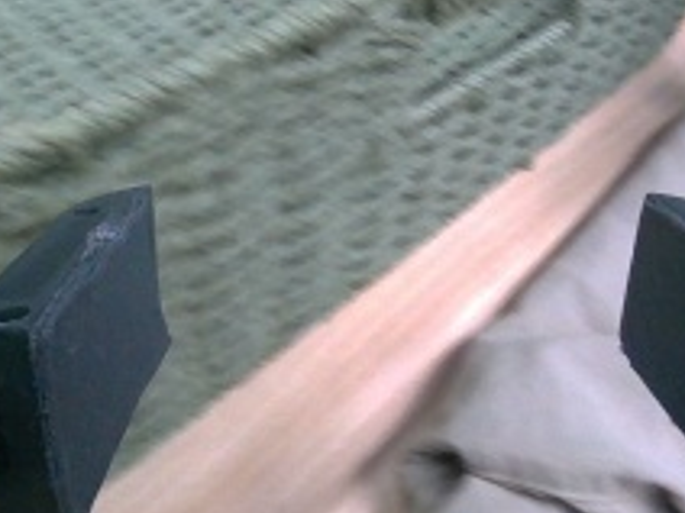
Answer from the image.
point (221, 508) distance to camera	193 mm.
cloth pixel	(547, 472)
